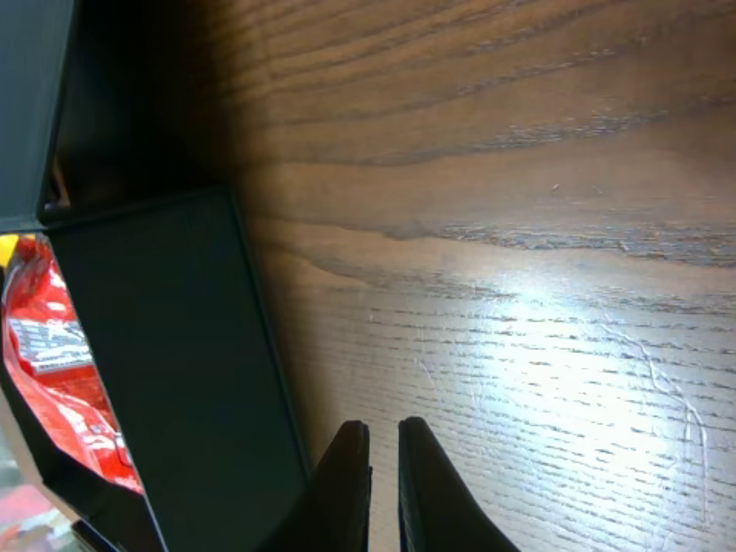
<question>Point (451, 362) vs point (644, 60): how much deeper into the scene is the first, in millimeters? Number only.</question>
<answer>68</answer>
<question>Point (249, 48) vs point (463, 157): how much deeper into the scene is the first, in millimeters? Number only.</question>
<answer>42</answer>
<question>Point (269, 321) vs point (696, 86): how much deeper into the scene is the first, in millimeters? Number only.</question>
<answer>131</answer>
